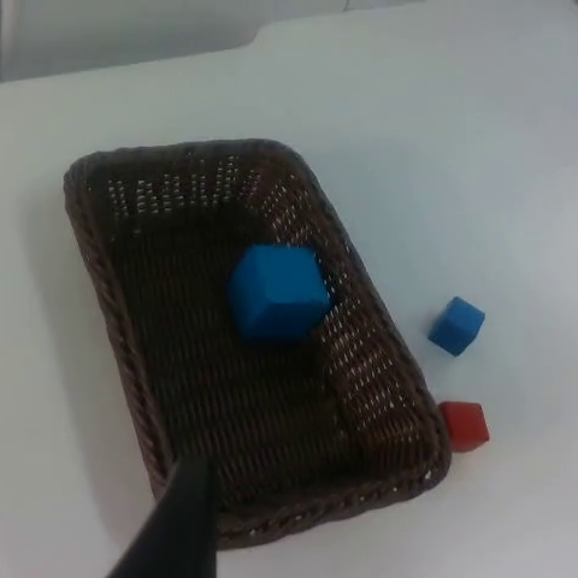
Query: Real size question: the big blue cube at (277, 292) or the basket at (320, 430), which is bigger?
Result: The basket.
Query: The big blue cube at (277, 292) won't move. To reach it, does the basket at (320, 430) go up or down in the image?
Result: Up.
Query: Measured against the basket at (320, 430), does the small red block at (465, 420) sit left or right in the frame?
Result: Right.
Query: To bring the big blue cube at (277, 292) to the small red block at (465, 420), should the robot move it toward the left or the right side of the image?
Result: Right.
Query: Which direction in the image, down or up, should the small blue block at (456, 328) be moved toward the small red block at (465, 420)?
Result: Down.
Query: From the camera's view, to reach the small blue block at (456, 328), which way must the big blue cube at (277, 292) travel horizontally?
Result: Right.
Query: Is a finger opening of 2.6 inches too small for the small blue block at (456, 328)?
Result: Nope.
